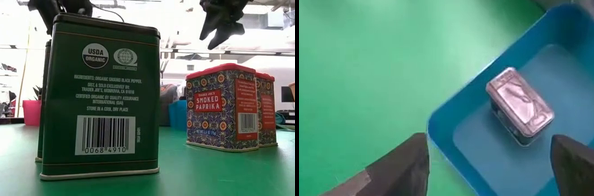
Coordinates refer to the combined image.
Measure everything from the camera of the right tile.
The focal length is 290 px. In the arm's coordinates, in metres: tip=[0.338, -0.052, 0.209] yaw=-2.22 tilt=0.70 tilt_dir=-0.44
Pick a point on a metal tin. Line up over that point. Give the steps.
Metal tin: pixel (521, 103)
Where the gripper would land: (508, 174)
Offset right in the image: about 0.015 m
Offset up in the image: about 0.051 m
Image right, in the arm's axes = (cos(yaw), sin(yaw)) = (cos(-2.22), sin(-2.22)) = (-0.605, -0.797)
Image up, in the arm's axes = (-sin(yaw), cos(yaw)) = (0.797, -0.605)
Move = offset right * image right + offset up * image up = 0.015 * (-0.605, -0.797) + 0.051 * (0.797, -0.605) = (0.032, -0.043) m
Goal = tip + move = (0.338, -0.052) + (0.032, -0.043) = (0.370, -0.095) m
Distance to move = sqrt(0.032^2 + (-0.043)^2) = 0.054 m
Lined up already (within 0.02 m)? 0.054 >= 0.02, so no
